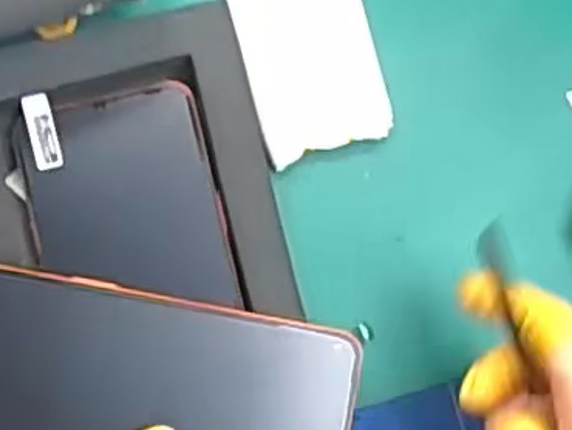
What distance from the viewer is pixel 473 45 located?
1.366 ft

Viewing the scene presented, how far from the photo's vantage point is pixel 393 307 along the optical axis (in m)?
0.417

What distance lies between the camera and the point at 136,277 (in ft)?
1.276

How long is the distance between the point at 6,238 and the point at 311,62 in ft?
0.484

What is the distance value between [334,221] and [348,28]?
83 mm

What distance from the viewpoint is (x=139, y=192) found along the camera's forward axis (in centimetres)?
39.4

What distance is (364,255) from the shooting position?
0.419 meters

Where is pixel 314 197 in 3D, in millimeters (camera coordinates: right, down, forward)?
(12, -8, 419)

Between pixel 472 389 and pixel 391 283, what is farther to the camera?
pixel 391 283

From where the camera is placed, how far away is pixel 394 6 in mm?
420

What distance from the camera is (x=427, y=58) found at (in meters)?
0.418

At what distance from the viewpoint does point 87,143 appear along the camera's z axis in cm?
39.3

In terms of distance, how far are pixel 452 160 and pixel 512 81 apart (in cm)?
4.2

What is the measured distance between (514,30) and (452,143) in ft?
0.177

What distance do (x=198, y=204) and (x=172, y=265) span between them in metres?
0.027

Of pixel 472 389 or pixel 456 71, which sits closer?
pixel 472 389

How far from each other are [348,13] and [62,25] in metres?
0.122

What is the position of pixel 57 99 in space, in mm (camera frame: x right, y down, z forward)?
(-92, -46, 392)

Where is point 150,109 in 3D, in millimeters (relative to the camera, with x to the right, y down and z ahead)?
(-55, -43, 394)

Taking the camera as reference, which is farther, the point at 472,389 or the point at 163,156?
the point at 163,156

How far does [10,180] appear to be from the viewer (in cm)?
39.8
